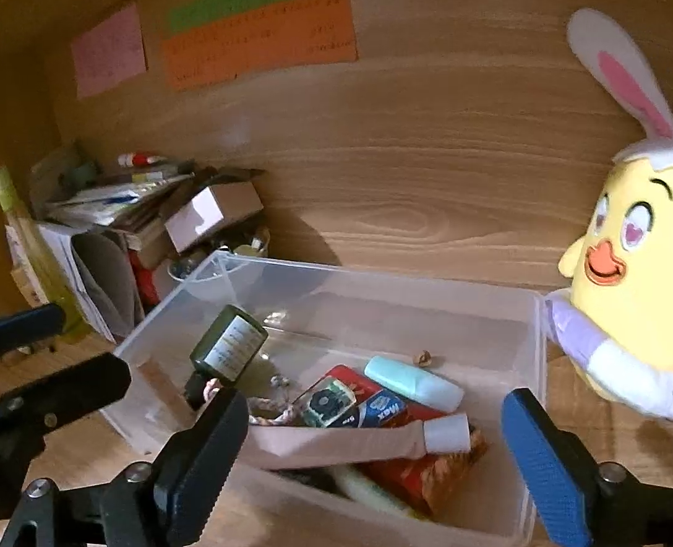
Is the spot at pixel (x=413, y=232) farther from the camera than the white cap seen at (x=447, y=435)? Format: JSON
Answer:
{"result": true}
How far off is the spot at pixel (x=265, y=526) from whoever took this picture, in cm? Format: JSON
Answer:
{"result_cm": 19.1}
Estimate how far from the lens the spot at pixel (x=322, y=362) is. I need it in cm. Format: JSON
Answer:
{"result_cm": 29.9}
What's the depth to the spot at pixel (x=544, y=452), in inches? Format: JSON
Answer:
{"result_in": 2.9}
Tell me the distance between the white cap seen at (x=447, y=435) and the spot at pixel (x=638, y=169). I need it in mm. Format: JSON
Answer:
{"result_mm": 191}
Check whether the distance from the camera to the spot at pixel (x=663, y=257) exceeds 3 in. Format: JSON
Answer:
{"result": true}
